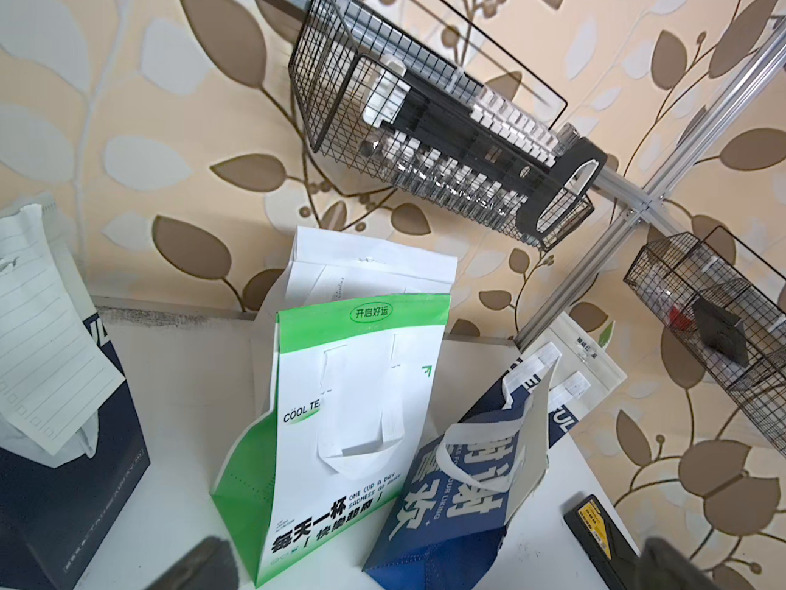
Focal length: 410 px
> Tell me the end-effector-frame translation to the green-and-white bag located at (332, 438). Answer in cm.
10 cm left, 17 cm down and 24 cm forward.
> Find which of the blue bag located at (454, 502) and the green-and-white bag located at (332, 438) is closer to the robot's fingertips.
The green-and-white bag.
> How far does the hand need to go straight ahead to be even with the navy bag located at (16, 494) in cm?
~12 cm.
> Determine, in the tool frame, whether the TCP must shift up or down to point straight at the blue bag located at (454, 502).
Down.
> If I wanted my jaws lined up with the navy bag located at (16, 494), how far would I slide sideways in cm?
26 cm left.
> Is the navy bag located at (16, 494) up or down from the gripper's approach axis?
Down.
